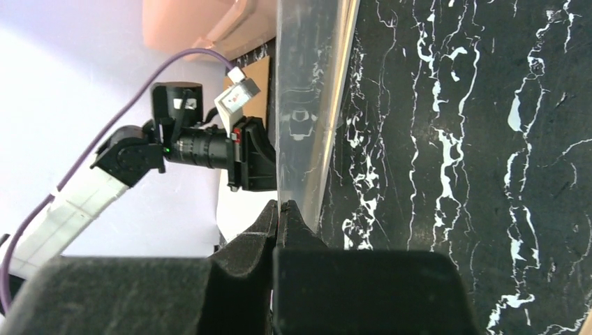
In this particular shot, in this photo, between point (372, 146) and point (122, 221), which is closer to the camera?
point (372, 146)

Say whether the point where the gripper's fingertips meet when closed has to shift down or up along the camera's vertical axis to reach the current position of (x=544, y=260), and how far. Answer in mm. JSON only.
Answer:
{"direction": "down", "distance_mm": 46}

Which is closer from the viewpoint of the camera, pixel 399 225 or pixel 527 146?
pixel 527 146

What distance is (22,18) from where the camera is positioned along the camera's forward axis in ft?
2.12

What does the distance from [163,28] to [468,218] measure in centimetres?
58.8

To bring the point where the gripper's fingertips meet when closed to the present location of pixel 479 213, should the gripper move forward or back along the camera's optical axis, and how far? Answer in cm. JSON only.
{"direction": "forward", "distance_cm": 10.0}

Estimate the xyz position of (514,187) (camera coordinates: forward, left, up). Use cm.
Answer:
(22.6, -16.5, -1.3)

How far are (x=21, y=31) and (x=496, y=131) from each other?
2.949 feet

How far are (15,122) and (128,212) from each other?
1.004 ft

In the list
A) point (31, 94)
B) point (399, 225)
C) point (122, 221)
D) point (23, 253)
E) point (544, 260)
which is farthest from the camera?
point (122, 221)

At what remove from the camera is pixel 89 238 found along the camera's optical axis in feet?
2.45

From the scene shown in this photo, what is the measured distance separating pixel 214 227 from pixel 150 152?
20.71 inches

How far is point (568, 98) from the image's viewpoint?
19.9 cm

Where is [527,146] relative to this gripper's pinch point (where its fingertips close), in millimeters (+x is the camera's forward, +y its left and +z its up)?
(70, -177, 35)

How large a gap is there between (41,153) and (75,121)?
0.336 ft

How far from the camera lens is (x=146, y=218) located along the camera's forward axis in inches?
31.74

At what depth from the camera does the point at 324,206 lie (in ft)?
1.44

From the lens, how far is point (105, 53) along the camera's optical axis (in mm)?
726

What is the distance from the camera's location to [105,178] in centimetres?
40.9

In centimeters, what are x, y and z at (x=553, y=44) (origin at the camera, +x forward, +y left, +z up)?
(20.7, -17.8, 8.7)

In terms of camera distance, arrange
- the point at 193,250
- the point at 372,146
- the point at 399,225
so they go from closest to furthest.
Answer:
the point at 399,225 → the point at 372,146 → the point at 193,250

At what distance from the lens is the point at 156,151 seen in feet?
1.39

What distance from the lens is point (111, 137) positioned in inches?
16.72

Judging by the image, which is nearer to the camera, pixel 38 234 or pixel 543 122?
pixel 543 122

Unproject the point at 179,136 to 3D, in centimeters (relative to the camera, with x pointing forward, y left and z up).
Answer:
(43.0, 16.7, 4.9)

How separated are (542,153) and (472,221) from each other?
0.07 metres

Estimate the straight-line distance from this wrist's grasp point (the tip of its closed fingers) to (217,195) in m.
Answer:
0.79
